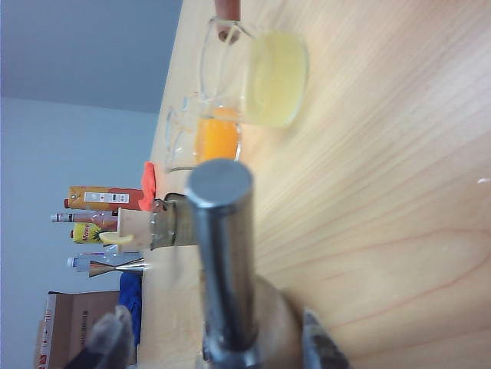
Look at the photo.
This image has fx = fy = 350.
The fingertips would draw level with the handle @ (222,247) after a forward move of 0.015 meters.
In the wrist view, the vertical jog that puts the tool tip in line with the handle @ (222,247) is 0.013 meters up.
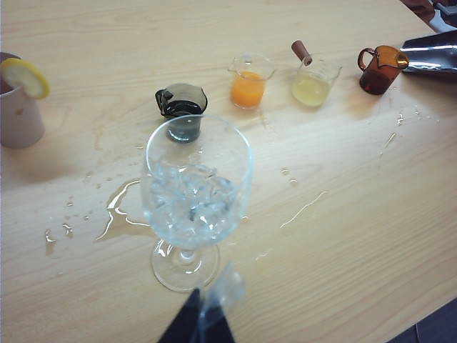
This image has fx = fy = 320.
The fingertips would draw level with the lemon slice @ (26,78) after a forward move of 0.269 meters.
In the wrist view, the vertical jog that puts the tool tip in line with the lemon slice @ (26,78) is 0.003 meters up.
